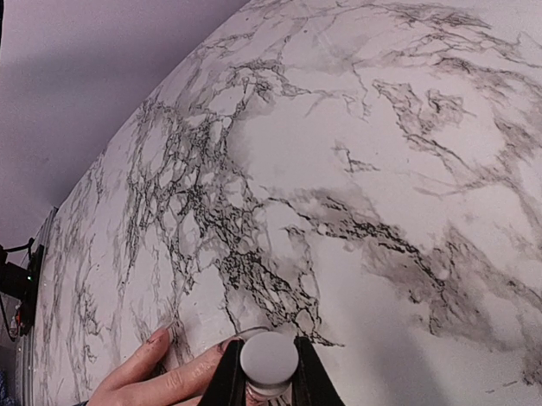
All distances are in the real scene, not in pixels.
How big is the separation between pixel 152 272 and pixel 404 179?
0.193 metres

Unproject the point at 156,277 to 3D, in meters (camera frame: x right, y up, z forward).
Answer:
(-0.088, -0.058, 0.214)

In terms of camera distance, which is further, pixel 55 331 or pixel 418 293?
pixel 55 331

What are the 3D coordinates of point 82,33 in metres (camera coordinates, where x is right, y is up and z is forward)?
(-0.345, 0.313, 0.410)

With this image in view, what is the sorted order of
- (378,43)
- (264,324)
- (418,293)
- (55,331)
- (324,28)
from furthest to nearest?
1. (55,331)
2. (324,28)
3. (378,43)
4. (264,324)
5. (418,293)

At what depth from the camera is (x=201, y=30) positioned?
503 millimetres

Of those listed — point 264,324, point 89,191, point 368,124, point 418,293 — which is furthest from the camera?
point 89,191

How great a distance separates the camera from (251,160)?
21.6cm

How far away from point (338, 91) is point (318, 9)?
16.4 cm

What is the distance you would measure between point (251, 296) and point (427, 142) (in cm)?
12.6

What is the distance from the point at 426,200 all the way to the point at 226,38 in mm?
392

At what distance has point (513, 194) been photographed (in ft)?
0.335

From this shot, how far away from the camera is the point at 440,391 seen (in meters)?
0.085

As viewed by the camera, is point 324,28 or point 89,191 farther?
point 89,191

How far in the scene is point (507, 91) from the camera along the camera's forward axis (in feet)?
0.398

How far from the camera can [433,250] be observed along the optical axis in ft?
0.378

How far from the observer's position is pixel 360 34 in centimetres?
21.9

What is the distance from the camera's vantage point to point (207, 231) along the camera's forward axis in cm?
20.5

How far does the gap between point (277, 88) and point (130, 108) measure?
16.47 inches

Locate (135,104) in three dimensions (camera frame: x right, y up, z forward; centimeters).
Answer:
(-27.2, 19.9, 53.4)

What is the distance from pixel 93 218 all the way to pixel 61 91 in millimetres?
305

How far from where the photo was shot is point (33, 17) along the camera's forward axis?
0.345 metres

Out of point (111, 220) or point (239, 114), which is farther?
point (111, 220)
